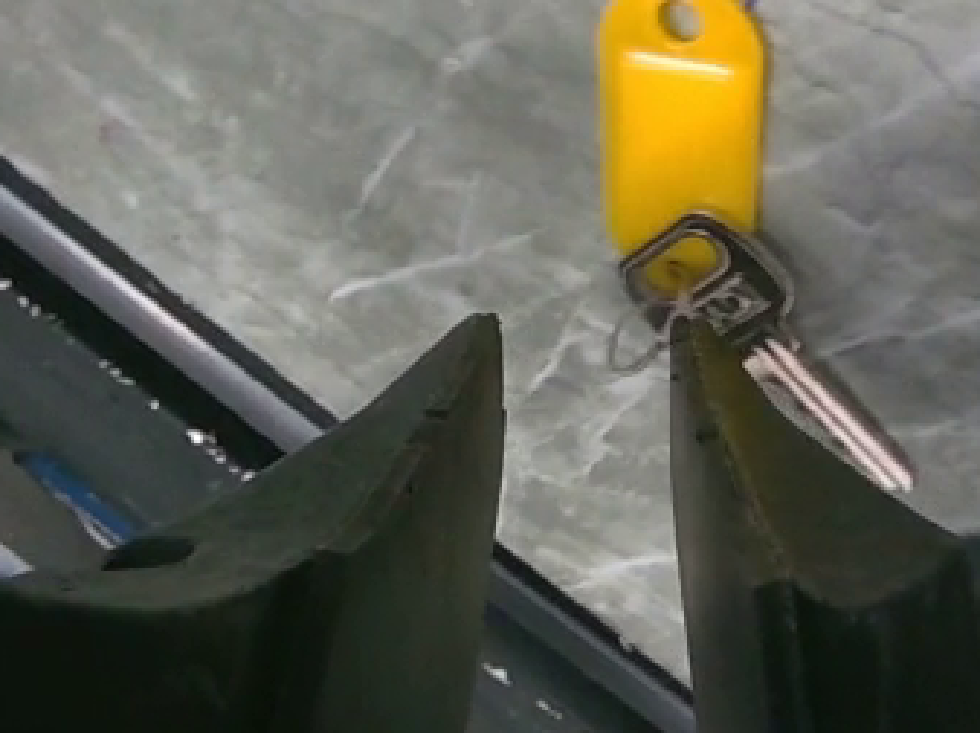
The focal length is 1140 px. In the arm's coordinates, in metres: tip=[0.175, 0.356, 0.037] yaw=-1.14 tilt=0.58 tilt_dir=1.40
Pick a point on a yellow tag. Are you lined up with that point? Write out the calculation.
Yellow tag: pixel (679, 47)
Where the gripper would land: (651, 266)
Offset right in the image ≈ 0.004 m
Offset up in the image ≈ 0.035 m
Image right, in the arm's axes = (cos(yaw), sin(yaw)) = (cos(-1.14), sin(-1.14)) = (0.418, -0.909)
Image up, in the arm's axes = (-sin(yaw), cos(yaw)) = (0.909, 0.418)
Move = offset right * image right + offset up * image up = 0.004 * (0.418, -0.909) + 0.035 * (0.909, 0.418) = (0.033, 0.011) m
Goal = tip + move = (0.175, 0.356) + (0.033, 0.011) = (0.208, 0.367) m
Length of the move = sqrt(0.033^2 + 0.011^2) = 0.035 m
Lined up (within 0.02 m)? 0.035 >= 0.02, so no
